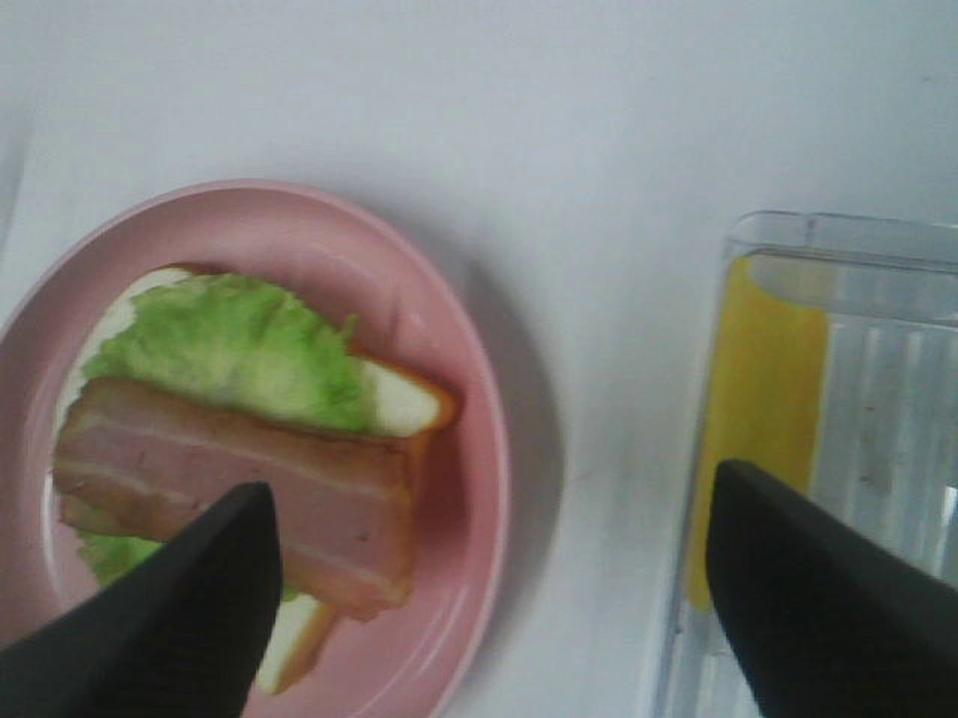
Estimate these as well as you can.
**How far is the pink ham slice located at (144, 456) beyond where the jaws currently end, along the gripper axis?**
11.9 cm

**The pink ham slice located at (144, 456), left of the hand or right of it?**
left

